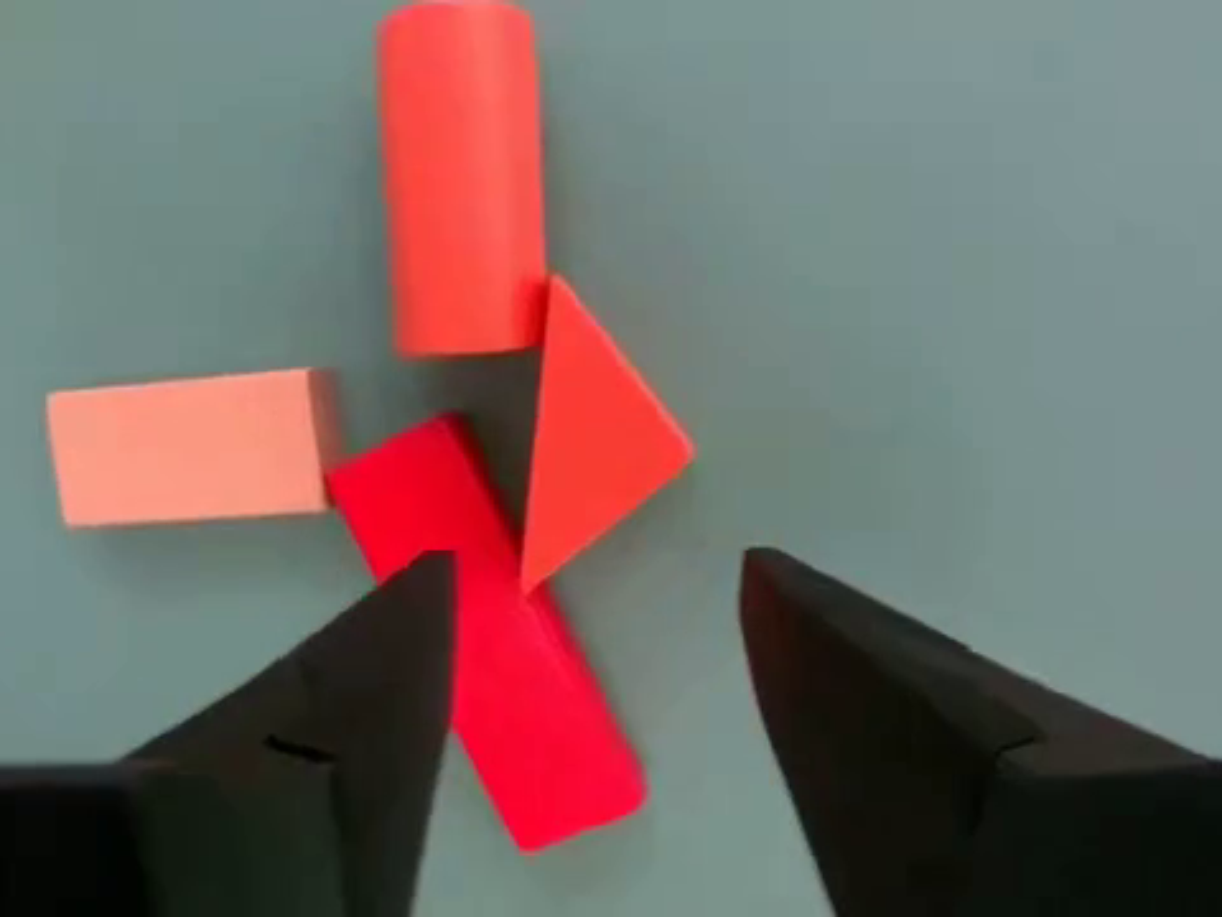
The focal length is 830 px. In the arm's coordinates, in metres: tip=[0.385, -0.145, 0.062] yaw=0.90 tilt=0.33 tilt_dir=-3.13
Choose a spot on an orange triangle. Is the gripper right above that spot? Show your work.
Orange triangle: pixel (584, 436)
Spot straight below the gripper: (661, 504)
Error right in the image ≈ -0.012 m
Error up in the image ≈ 0.017 m
Image right, in the arm's axes = (cos(yaw), sin(yaw)) = (cos(0.90), sin(0.90)) = (0.622, 0.783)
Image up, in the arm's axes = (-sin(yaw), cos(yaw)) = (-0.783, 0.622)
Move = error right · image right + error up · image up = -0.012 · (0.622, 0.783) + 0.017 · (-0.783, 0.622) = (-0.021, 0.001) m
New position = tip + move = (0.385, -0.145) + (-0.021, 0.001) = (0.364, -0.144) m
Length of the move = √((-0.021)² + 0.001²) = 0.021 m
Lined up (within 0.02 m)? 0.021 ≥ 0.02, so no
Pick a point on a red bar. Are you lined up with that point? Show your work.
Red bar: pixel (482, 635)
Spot straight below the gripper: (661, 504)
Error right in the image ≈ -0.035 m
Error up in the image ≈ -0.027 m
Image right, in the arm's axes = (cos(yaw), sin(yaw)) = (cos(0.90), sin(0.90)) = (0.622, 0.783)
Image up, in the arm's axes = (-sin(yaw), cos(yaw)) = (-0.783, 0.622)
Move = error right · image right + error up · image up = -0.035 · (0.622, 0.783) + (-0.027) · (-0.783, 0.622) = (-0.001, -0.044) m
New position = tip + move = (0.385, -0.145) + (-0.001, -0.044) = (0.384, -0.189) m
Length of the move = √((-0.001)² + (-0.044)²) = 0.044 m
Lined up (within 0.02 m)? 0.044 ≥ 0.02, so no
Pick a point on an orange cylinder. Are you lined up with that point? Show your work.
Orange cylinder: pixel (462, 174)
Spot straight below the gripper: (661, 504)
Error right in the image ≈ -0.035 m
Error up in the image ≈ 0.064 m
Image right, in the arm's axes = (cos(yaw), sin(yaw)) = (cos(0.90), sin(0.90)) = (0.622, 0.783)
Image up, in the arm's axes = (-sin(yaw), cos(yaw)) = (-0.783, 0.622)
Move = error right · image right + error up · image up = -0.035 · (0.622, 0.783) + 0.064 · (-0.783, 0.622) = (-0.072, 0.012) m
New position = tip + move = (0.385, -0.145) + (-0.072, 0.012) = (0.313, -0.133) m
Length of the move = √((-0.072)² + 0.012²) = 0.073 m
Lined up (within 0.02 m)? 0.073 ≥ 0.02, so no
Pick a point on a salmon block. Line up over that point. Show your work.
Salmon block: pixel (189, 447)
Spot straight below the gripper: (661, 504)
Error right in the image ≈ -0.100 m
Error up in the image ≈ 0.013 m
Image right, in the arm's axes = (cos(yaw), sin(yaw)) = (cos(0.90), sin(0.90)) = (0.622, 0.783)
Image up, in the arm's axes = (-sin(yaw), cos(yaw)) = (-0.783, 0.622)
Move = error right · image right + error up · image up = -0.100 · (0.622, 0.783) + 0.013 · (-0.783, 0.622) = (-0.072, -0.070) m
New position = tip + move = (0.385, -0.145) + (-0.072, -0.070) = (0.313, -0.215) m
Length of the move = √((-0.072)² + (-0.070)²) = 0.100 m
Lined up already (within 0.02 m)? 0.100 ≥ 0.02, so no
